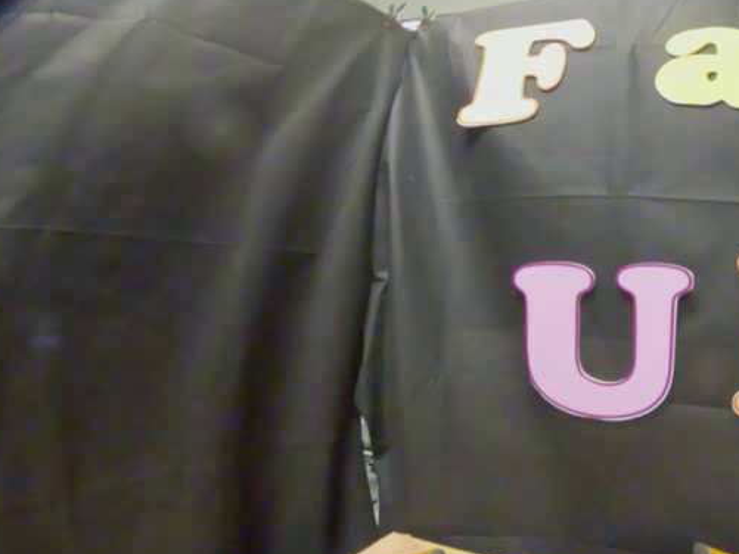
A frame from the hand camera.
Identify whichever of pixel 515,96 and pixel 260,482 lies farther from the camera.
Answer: pixel 515,96
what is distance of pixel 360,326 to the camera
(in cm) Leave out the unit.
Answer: 103.6
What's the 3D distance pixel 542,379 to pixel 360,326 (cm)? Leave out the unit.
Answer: 40.4
